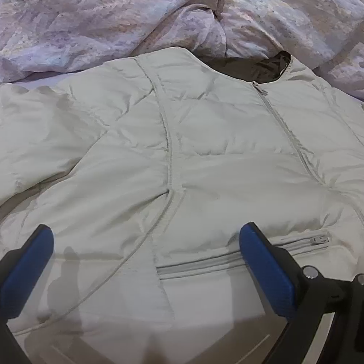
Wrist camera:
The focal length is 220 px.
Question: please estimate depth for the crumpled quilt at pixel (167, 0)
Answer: about 28.5 cm

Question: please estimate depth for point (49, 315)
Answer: about 9.7 cm

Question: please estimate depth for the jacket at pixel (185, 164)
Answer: about 19.3 cm

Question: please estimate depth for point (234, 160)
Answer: about 19.4 cm

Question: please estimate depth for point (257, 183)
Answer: about 16.1 cm

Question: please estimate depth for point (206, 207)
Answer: about 14.6 cm

